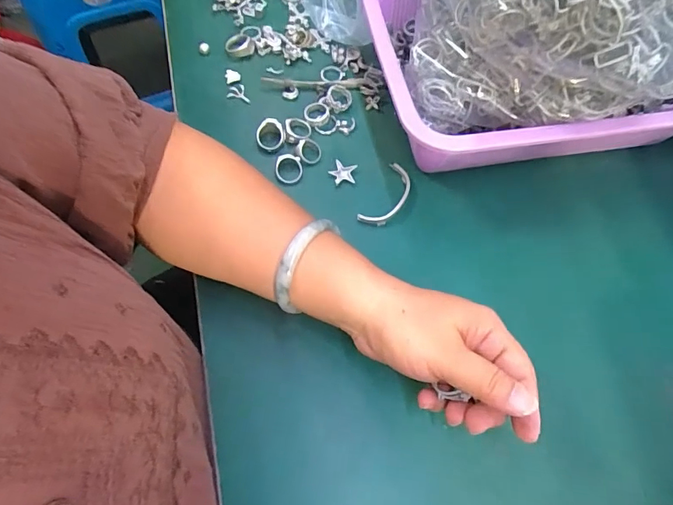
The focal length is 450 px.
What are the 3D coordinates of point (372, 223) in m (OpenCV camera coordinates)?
(0.030, -0.024, 0.372)

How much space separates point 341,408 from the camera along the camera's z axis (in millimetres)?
325

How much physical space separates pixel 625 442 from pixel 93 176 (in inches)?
15.41

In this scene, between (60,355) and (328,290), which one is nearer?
(60,355)

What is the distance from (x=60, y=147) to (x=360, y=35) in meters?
0.309

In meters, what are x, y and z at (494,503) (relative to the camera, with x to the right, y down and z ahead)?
(0.105, 0.167, 0.298)

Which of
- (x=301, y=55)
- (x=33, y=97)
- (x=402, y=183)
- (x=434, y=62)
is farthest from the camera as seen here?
(x=301, y=55)

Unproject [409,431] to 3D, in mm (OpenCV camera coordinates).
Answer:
(52, 126, 316)

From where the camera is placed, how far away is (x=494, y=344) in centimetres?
26.3

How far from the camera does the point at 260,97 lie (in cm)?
42.0

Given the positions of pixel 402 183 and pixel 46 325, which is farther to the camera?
pixel 402 183

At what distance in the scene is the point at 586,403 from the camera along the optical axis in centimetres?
32.9

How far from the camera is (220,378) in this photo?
0.325 metres

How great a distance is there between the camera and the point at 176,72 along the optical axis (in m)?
0.426

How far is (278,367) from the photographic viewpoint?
332 millimetres

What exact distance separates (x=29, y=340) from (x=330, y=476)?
211 mm

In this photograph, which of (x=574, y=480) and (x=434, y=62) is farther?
(x=434, y=62)

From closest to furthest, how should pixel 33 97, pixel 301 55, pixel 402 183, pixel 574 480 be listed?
1. pixel 33 97
2. pixel 574 480
3. pixel 402 183
4. pixel 301 55

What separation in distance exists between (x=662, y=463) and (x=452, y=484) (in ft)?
0.494

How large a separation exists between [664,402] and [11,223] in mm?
431

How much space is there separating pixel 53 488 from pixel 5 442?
2.8 cm

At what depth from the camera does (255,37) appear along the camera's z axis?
446mm

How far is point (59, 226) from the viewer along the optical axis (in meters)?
0.230
